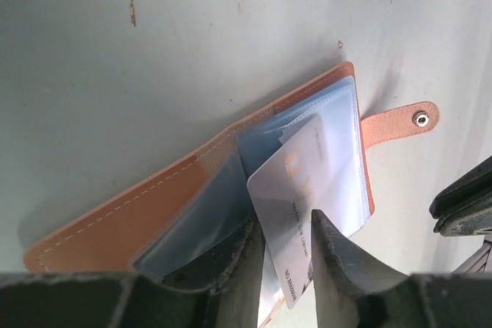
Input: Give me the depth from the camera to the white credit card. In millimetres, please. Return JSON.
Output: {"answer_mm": 138}
